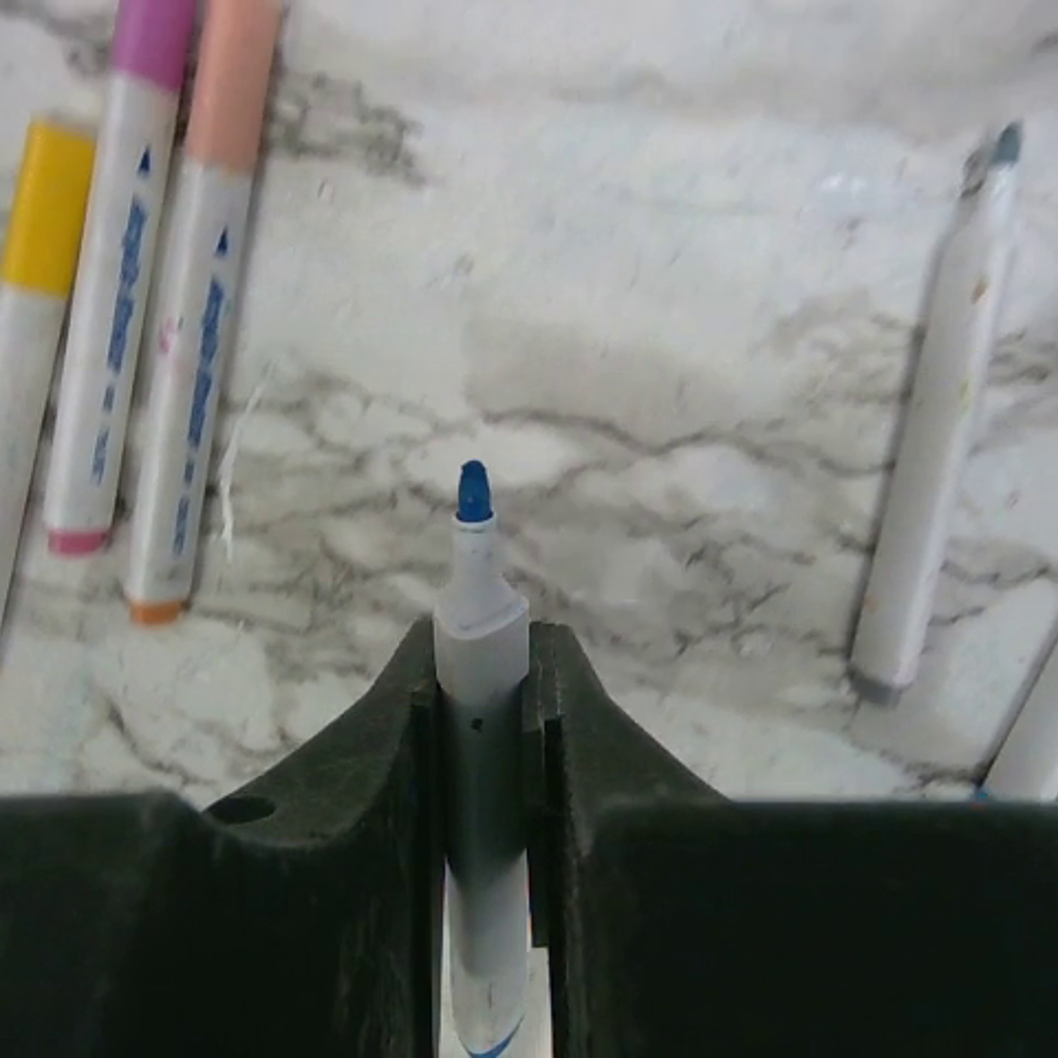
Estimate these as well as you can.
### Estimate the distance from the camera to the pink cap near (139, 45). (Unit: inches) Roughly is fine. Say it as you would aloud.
Six inches.

